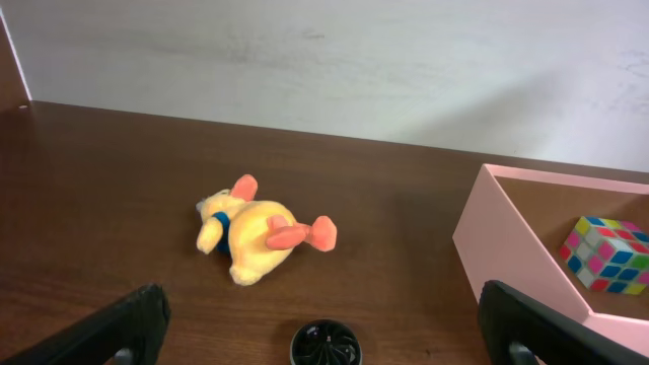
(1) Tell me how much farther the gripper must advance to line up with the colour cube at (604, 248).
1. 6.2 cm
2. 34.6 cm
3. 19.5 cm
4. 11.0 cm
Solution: 3. 19.5 cm
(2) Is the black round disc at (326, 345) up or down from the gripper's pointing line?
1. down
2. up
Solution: 1. down
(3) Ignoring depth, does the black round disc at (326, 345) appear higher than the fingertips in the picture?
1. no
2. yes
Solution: 1. no
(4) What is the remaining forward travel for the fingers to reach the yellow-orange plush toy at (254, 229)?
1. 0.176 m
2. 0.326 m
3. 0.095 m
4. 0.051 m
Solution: 1. 0.176 m
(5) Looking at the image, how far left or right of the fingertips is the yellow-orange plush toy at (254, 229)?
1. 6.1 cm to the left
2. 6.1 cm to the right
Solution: 1. 6.1 cm to the left
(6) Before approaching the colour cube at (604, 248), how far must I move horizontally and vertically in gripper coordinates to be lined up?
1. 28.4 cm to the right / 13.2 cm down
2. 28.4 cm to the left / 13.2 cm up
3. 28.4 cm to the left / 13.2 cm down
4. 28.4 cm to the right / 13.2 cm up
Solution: 1. 28.4 cm to the right / 13.2 cm down
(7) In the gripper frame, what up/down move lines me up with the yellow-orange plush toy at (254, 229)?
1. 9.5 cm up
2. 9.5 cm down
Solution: 2. 9.5 cm down
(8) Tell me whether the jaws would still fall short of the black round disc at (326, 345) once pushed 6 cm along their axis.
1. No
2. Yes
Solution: 2. Yes
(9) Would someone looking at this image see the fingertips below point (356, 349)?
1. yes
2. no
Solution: 2. no
